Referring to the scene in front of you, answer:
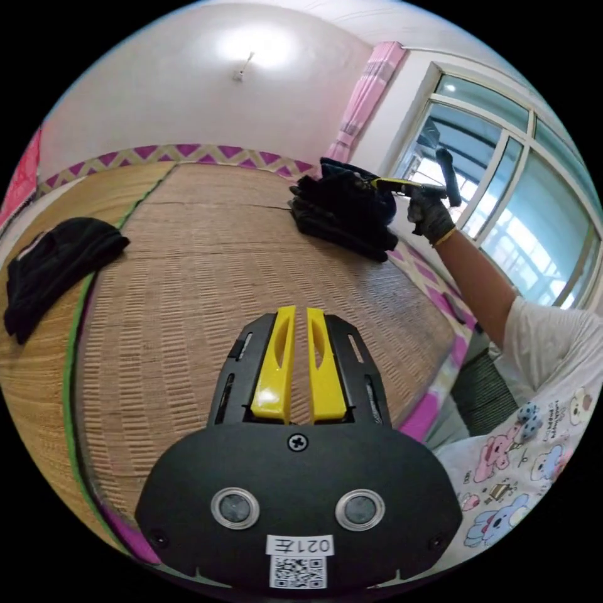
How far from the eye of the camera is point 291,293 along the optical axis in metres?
0.375

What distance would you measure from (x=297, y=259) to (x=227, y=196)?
21.11 inches

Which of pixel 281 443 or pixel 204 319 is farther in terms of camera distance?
pixel 204 319

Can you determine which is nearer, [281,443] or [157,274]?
[281,443]

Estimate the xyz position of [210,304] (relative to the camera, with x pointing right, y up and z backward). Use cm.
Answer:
(-16.3, 0.6, -28.2)

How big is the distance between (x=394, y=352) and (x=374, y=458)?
0.375 m

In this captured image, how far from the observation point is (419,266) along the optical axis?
0.945 m

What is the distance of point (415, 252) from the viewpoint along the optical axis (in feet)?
3.776

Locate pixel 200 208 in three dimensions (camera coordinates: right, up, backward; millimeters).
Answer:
(-374, 355, -510)

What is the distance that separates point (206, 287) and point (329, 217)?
1.565 feet

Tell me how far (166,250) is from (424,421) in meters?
0.671

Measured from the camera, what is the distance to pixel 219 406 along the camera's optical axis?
6.1 centimetres

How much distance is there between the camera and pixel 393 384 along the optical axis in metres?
0.304

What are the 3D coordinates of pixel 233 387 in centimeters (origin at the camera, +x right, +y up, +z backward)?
(-3.1, -3.4, -6.8)

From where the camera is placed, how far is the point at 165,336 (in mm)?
213

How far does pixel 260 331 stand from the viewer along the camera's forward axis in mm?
98

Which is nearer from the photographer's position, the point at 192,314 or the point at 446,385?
the point at 192,314

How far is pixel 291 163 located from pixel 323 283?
1991mm

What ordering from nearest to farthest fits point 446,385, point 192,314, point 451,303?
1. point 192,314
2. point 446,385
3. point 451,303

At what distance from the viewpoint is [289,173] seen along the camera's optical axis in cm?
171.8

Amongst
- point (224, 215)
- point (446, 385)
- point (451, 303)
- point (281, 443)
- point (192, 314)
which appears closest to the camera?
point (281, 443)

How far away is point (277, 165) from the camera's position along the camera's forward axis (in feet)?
5.229

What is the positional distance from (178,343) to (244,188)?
964mm
